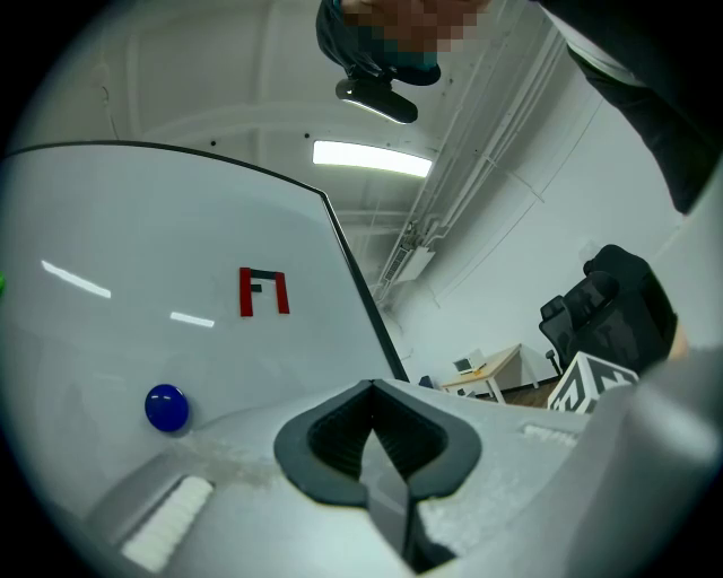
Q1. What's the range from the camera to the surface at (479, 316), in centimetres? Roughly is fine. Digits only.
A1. 262

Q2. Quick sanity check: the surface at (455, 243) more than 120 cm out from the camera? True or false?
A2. true

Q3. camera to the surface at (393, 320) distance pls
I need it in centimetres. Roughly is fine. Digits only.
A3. 504

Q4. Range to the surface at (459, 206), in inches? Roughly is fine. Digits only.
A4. 84

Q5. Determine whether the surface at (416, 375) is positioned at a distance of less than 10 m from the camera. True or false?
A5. true

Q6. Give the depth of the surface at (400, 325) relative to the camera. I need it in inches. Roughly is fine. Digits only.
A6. 191

